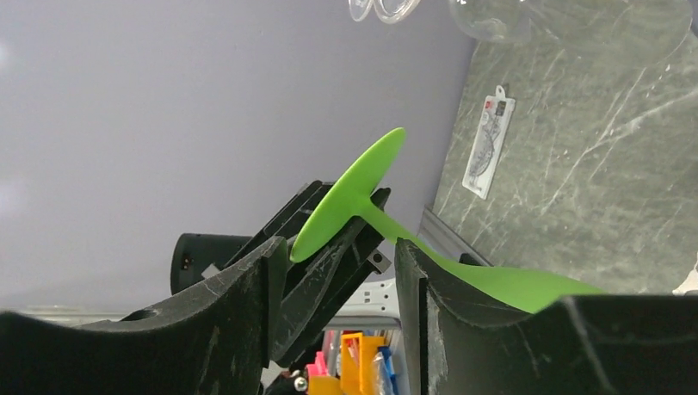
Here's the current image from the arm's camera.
the surface at (108, 43) vs the surface at (170, 311) farther:
the surface at (108, 43)
the surface at (534, 198) distance to camera:
54.3 centimeters
camera distance the surface at (52, 166) minus the surface at (271, 245):
55.1 centimeters
farther one between the surface at (507, 246) and the surface at (123, 300):
the surface at (123, 300)
